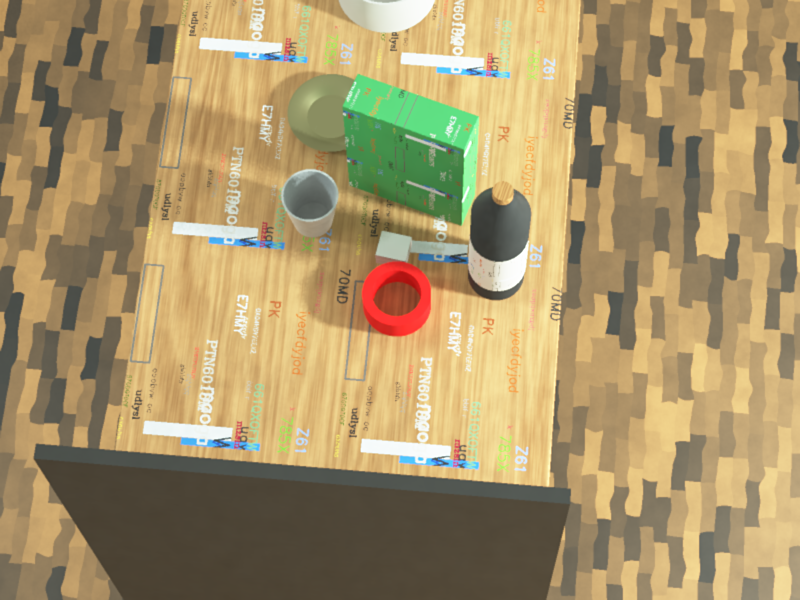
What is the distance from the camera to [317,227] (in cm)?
303.1

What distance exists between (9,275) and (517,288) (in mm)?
1321

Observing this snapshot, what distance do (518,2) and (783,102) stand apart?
1016 millimetres

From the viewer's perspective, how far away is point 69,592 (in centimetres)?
369.0

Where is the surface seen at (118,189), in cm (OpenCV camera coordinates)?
(-57.5, -22.6, 399.7)

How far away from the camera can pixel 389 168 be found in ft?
9.822

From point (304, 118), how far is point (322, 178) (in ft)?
0.532

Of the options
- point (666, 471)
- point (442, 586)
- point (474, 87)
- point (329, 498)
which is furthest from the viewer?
point (666, 471)

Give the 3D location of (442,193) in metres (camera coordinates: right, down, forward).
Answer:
(0.065, -0.163, 3.001)

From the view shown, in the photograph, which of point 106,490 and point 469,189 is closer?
point 106,490

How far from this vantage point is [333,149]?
3.120 meters

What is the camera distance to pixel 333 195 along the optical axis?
303.8 centimetres

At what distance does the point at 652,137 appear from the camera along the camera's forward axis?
4.025m

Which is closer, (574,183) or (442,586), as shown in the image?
(442,586)

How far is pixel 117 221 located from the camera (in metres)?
3.971

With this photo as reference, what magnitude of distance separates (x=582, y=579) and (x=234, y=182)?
1096 millimetres

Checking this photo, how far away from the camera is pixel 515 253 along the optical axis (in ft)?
9.451
